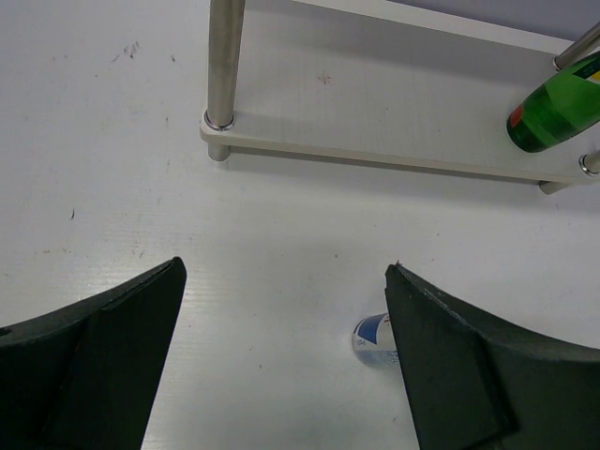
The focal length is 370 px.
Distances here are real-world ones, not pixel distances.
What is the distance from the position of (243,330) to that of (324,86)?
0.274 meters

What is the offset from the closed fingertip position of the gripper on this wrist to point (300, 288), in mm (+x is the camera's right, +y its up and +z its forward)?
(8, -48, 244)

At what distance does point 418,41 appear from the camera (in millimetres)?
459

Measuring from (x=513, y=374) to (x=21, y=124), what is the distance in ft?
1.560

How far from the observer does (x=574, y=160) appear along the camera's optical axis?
456 mm

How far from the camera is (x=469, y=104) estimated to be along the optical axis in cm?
44.5

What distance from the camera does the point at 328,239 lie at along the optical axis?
0.418 metres

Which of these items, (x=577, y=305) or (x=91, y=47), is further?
(x=577, y=305)

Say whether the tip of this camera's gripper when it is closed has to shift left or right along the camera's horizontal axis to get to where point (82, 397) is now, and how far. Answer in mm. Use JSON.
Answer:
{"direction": "left", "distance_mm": 42}

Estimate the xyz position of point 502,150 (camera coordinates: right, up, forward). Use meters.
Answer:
(0.242, 0.092, 0.434)

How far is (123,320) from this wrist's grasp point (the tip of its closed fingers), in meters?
0.066

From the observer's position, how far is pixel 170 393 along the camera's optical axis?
0.336 meters

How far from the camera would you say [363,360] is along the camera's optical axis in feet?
1.250

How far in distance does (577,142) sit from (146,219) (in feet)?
1.753

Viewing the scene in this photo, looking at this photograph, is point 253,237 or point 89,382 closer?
point 89,382

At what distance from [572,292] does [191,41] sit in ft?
1.921

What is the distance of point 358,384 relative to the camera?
37.6 centimetres

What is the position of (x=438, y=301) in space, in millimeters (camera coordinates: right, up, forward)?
(39, -21, 102)

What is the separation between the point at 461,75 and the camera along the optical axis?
458 mm

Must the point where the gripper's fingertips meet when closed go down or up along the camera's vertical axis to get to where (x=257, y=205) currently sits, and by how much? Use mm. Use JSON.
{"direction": "up", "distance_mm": 42}

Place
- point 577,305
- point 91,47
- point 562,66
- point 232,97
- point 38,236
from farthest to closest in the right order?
point 562,66 > point 577,305 > point 91,47 > point 38,236 > point 232,97

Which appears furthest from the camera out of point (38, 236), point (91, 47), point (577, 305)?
point (577, 305)

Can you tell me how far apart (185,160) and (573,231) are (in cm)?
52.3

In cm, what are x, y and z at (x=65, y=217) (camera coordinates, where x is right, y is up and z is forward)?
(-23.2, 0.9, 36.2)

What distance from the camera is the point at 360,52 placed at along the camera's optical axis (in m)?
0.431

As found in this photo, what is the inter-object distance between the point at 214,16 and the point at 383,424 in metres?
0.392

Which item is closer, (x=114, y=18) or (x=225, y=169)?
(x=225, y=169)
